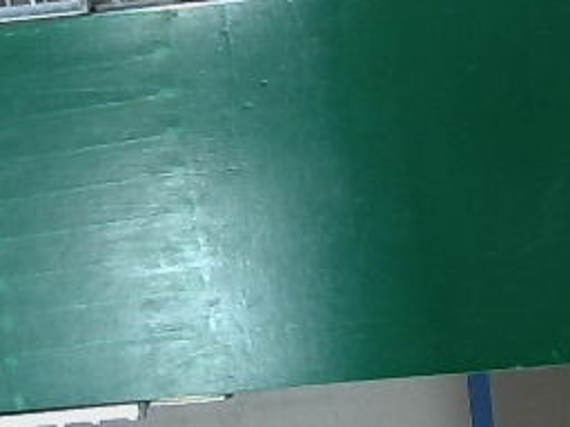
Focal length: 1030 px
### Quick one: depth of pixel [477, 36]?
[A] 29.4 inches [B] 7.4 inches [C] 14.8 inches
C

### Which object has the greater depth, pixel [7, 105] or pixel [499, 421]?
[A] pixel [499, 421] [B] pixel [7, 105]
A

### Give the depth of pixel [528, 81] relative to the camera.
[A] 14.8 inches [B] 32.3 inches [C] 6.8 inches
A

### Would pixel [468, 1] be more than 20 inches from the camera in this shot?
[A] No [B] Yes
A

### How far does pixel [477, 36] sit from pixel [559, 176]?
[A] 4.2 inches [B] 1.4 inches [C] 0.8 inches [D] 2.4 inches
D

